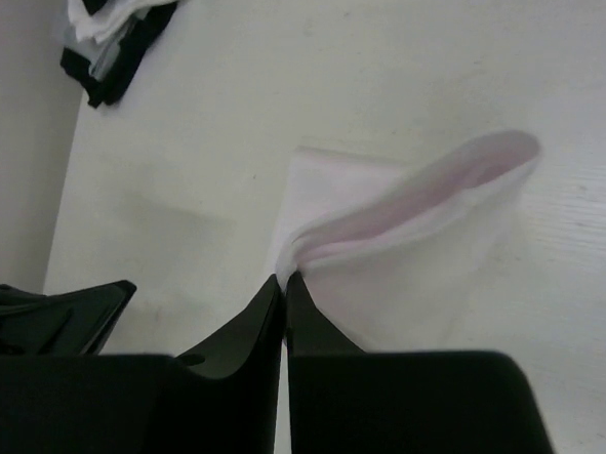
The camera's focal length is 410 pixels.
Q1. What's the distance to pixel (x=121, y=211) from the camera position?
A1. 532 millimetres

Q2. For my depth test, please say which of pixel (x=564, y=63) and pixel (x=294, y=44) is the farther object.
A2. pixel (x=294, y=44)

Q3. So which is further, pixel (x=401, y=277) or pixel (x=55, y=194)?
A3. pixel (x=55, y=194)

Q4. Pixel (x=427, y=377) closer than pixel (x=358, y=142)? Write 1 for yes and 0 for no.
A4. 1

